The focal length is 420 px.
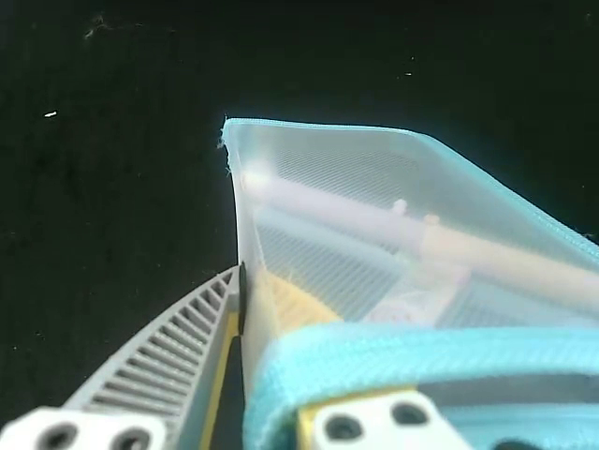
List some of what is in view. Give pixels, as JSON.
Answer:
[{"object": "pouch", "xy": [393, 234]}]

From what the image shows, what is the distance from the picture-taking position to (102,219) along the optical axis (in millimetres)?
265

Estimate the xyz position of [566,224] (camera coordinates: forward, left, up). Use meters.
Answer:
(0.276, -0.179, -0.003)

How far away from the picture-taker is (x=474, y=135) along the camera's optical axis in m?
0.29

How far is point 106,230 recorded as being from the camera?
0.26 metres

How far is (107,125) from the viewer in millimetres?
279

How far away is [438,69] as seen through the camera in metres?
0.30

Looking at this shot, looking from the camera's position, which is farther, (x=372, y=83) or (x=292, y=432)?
(x=372, y=83)

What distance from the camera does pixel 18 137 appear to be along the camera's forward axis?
0.28 meters

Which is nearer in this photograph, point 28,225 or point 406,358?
point 406,358

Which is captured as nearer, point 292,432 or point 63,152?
point 292,432

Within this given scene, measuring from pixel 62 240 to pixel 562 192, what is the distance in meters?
0.32

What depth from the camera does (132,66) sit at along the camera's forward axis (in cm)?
28.9

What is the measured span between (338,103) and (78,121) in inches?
6.76

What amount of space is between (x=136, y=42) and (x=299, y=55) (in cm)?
11.3

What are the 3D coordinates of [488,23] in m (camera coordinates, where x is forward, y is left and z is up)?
(0.306, -0.143, 0.140)

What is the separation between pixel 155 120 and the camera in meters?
0.28

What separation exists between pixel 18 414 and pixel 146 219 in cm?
12.9
